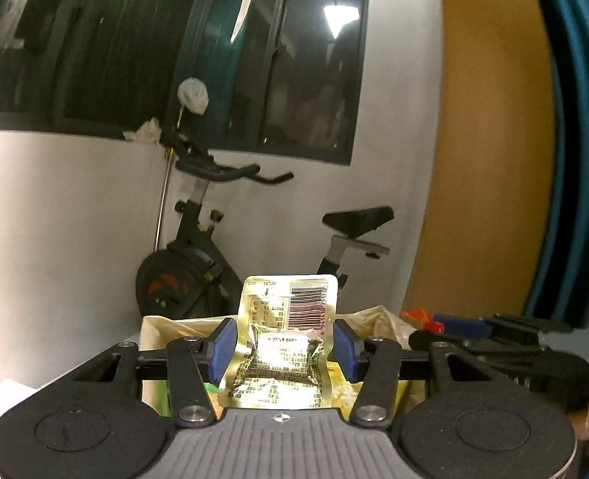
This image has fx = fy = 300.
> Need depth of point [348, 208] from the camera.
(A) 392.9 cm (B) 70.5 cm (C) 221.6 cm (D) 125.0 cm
D
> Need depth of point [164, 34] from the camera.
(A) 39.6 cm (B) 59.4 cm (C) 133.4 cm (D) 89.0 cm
C
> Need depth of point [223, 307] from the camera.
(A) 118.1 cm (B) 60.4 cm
A
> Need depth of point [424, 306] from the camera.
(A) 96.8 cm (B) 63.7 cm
B
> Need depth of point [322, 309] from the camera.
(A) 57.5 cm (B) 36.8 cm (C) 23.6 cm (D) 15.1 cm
D
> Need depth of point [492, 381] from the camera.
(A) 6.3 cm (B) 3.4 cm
A
